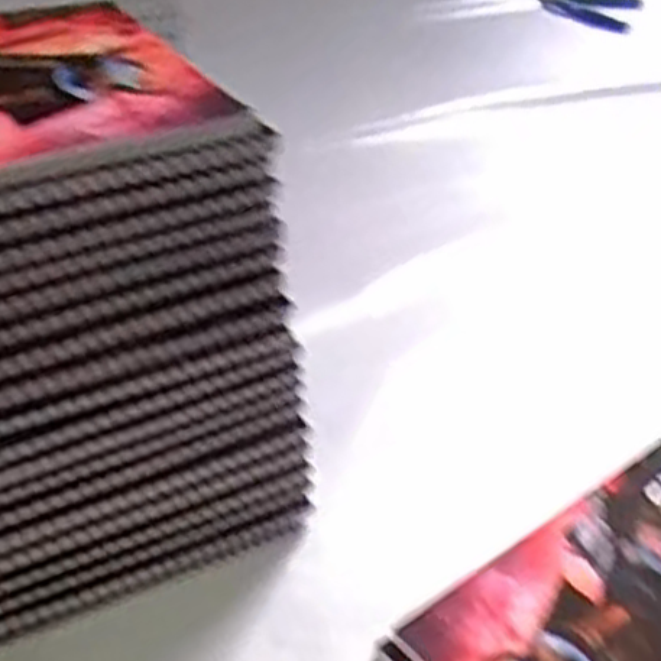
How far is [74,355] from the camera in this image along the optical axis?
0.41m

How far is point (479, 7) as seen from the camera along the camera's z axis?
1.09 meters

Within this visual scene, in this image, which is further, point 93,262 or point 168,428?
point 168,428

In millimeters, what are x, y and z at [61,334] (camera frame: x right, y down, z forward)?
(-101, 1, 404)

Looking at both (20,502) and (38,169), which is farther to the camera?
(20,502)

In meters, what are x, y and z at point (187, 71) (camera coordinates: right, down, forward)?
(-0.059, -0.107, 0.438)

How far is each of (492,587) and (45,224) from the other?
253 millimetres

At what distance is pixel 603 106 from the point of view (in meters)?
0.90

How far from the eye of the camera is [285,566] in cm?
49.9

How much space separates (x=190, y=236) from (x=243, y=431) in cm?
10.5

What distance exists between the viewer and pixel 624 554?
1.628 ft

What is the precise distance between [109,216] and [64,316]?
0.04 metres

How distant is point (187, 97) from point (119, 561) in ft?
0.67

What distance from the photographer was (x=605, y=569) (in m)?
0.49

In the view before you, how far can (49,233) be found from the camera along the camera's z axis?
14.74 inches

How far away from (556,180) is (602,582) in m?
0.39

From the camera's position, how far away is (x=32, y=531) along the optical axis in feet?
1.44

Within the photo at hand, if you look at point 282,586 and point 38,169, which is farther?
point 282,586

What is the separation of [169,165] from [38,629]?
21.4 centimetres

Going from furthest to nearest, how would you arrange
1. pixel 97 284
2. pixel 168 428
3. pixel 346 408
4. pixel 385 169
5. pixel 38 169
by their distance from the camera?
pixel 385 169 > pixel 346 408 > pixel 168 428 > pixel 97 284 > pixel 38 169

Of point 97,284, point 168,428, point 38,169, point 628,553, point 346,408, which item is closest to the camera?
point 38,169

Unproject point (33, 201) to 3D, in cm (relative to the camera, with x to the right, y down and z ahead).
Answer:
(-10.0, -4.4, 36.2)

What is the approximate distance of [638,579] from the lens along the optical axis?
48.5 centimetres
